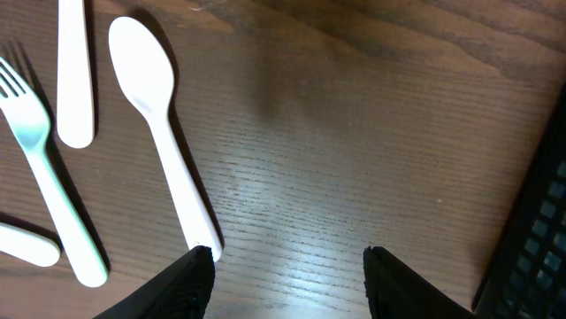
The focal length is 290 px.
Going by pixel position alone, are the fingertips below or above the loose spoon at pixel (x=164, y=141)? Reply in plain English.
The fingertips appear below the loose spoon at pixel (x=164, y=141) in the image.
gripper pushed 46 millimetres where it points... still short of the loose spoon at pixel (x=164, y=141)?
Yes.
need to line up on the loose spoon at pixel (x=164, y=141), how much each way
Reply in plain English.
Translate 75 millimetres left and 4 millimetres up.
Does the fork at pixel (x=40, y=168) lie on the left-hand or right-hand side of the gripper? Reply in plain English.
That's left.
